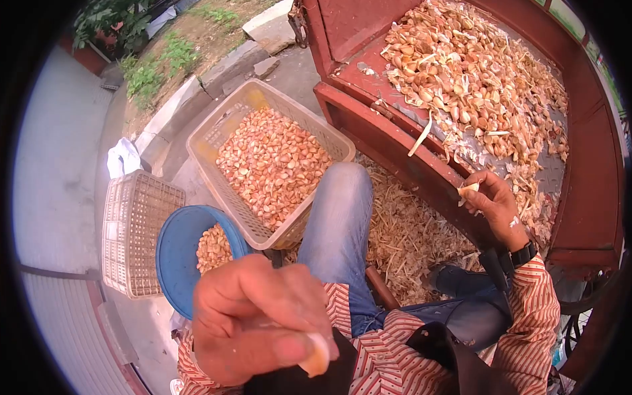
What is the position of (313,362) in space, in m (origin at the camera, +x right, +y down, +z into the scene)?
(-0.002, 0.072, 0.068)

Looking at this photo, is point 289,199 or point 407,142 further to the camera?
point 289,199

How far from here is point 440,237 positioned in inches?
22.69

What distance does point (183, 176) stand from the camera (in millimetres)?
979

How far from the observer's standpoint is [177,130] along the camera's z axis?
107.2cm

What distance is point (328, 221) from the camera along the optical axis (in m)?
0.378

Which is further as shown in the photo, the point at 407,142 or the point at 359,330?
the point at 407,142

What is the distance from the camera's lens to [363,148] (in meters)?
0.565

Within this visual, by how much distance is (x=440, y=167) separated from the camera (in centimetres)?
30.9

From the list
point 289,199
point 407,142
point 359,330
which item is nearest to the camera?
point 359,330

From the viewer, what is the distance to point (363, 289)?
1.243ft

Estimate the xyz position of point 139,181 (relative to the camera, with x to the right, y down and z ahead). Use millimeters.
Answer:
(-787, -76, 651)

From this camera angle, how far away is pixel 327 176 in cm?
41.1

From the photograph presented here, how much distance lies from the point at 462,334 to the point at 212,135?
38.91 inches

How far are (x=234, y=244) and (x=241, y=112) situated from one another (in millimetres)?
599

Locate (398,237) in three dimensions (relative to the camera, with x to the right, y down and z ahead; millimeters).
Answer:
(270, 130, 626)

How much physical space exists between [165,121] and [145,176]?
1.838 ft

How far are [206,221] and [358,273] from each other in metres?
0.533

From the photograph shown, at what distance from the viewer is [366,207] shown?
0.404m

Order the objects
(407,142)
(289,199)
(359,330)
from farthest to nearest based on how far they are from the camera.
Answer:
(289,199), (407,142), (359,330)

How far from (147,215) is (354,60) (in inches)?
38.76

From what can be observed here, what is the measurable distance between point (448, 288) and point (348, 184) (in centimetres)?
45.6
